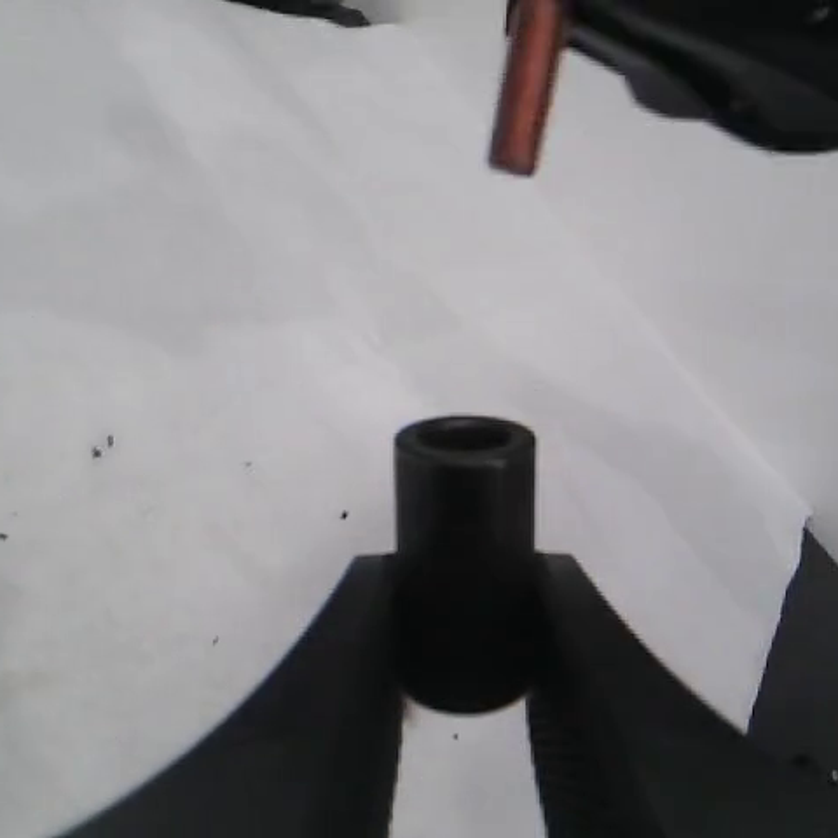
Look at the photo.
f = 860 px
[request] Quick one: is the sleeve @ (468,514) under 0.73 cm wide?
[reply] No.
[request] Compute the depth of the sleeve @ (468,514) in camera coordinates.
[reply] About 10.3 cm.
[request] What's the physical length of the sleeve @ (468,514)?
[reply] It's 3.8 cm long.
